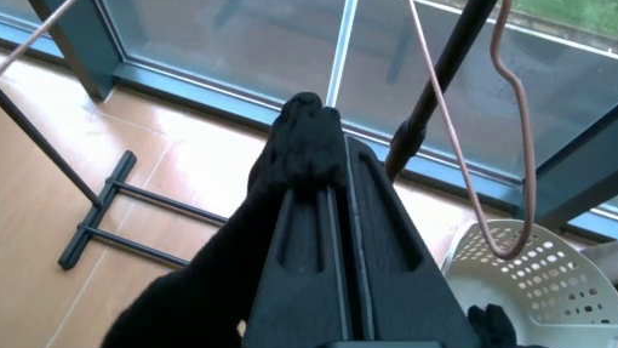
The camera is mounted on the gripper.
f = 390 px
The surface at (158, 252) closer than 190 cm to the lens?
yes
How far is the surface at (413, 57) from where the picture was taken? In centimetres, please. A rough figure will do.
104
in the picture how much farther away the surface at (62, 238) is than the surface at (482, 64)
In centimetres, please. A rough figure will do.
19
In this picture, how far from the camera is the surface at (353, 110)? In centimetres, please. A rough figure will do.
132
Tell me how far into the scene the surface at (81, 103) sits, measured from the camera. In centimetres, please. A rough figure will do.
141
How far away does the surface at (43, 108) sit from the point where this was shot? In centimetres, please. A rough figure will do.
138
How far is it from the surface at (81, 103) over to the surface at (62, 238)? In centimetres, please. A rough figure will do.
52
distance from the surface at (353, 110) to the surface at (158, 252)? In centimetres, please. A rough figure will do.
76
